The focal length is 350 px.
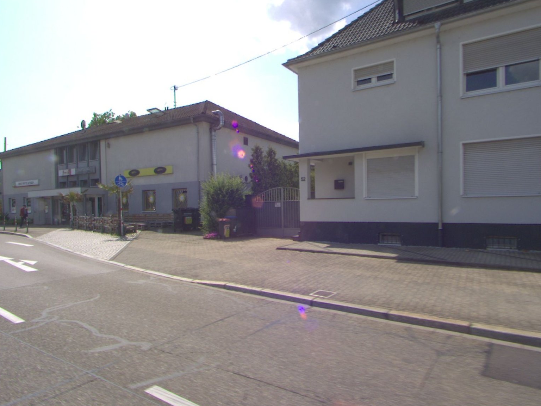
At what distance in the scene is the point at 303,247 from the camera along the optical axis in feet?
37.0

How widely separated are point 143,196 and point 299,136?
15.7 metres

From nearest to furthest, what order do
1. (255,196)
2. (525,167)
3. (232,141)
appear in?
1. (525,167)
2. (255,196)
3. (232,141)

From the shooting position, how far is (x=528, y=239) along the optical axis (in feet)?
31.8

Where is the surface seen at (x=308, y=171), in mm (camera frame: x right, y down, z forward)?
(1436, -1155, 13354)

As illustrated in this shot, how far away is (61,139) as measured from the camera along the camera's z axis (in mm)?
32949

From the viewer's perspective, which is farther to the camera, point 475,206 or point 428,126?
point 428,126

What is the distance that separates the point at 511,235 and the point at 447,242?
1.66 m

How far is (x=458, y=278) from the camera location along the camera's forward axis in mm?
6845

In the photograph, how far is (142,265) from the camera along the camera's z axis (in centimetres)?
964

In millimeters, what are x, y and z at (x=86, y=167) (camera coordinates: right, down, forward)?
(-15016, -2747, 28044)

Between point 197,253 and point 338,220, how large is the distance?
16.9 ft

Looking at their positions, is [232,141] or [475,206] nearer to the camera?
[475,206]

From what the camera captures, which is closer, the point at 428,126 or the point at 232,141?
the point at 428,126

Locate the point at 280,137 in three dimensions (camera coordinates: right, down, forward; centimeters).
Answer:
(83, -530, 2955)

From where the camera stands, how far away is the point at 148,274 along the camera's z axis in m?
8.44

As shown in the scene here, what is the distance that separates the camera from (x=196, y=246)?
42.8 feet

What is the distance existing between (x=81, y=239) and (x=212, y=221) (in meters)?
6.67

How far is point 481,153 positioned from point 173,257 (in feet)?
32.2

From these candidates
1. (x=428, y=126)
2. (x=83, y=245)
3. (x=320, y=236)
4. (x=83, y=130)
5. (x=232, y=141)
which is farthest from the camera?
(x=83, y=130)

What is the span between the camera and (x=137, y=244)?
46.1 feet

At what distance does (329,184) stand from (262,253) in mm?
4952

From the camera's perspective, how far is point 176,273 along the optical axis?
8.49 metres
